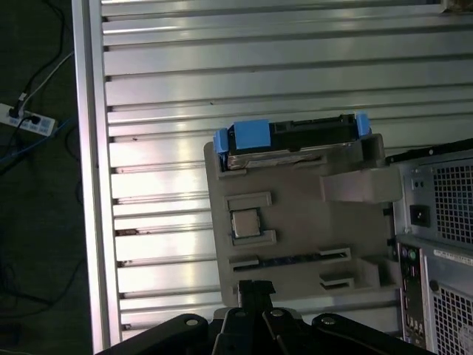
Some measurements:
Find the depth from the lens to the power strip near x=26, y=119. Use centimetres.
117 centimetres

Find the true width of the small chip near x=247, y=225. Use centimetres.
3 centimetres

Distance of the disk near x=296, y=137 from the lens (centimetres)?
22 centimetres

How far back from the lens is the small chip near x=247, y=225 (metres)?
0.36 metres

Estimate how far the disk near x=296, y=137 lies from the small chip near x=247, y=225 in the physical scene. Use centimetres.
16 centimetres

